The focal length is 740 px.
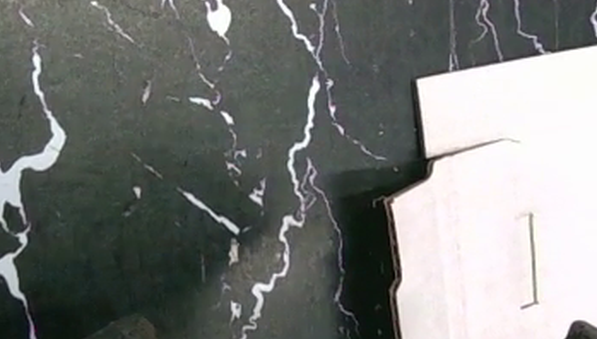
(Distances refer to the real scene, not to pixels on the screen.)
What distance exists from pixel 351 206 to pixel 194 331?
52mm

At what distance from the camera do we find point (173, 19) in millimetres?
169

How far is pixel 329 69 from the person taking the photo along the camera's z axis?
189 millimetres

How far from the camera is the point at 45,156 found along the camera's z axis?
0.523ft

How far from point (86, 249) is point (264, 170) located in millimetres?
45

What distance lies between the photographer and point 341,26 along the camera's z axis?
0.619ft

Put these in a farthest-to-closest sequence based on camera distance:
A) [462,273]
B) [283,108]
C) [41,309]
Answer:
[462,273], [283,108], [41,309]

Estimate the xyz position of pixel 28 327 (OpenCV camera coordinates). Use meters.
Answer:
(-0.057, 0.034, 0.161)

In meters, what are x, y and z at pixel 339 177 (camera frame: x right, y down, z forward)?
(0.011, 0.002, 0.194)

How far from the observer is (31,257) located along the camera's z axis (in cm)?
16.0

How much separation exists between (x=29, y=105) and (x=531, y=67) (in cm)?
13.9

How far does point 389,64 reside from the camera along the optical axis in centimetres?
19.7

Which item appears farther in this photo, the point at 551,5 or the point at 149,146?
the point at 551,5

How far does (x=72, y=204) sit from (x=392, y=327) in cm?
9.5

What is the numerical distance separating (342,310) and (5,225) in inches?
3.45

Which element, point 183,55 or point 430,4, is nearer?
point 183,55

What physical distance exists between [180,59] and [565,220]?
13.3 centimetres

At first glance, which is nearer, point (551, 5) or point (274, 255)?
point (274, 255)

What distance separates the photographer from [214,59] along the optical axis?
0.572 feet

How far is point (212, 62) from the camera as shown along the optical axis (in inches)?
6.86

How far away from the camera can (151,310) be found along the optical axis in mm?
174

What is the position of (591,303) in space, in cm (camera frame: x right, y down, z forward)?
(10.0, 4.6, 24.2)

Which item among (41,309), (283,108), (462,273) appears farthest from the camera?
(462,273)
